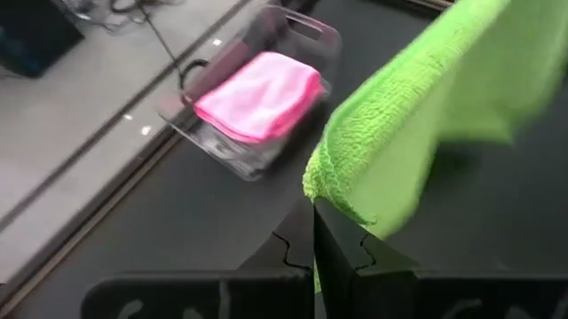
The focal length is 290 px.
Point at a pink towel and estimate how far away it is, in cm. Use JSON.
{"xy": [259, 103], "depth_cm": 43.5}
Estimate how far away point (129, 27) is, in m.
2.018
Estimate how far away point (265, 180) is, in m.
0.448
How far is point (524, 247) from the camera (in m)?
0.356
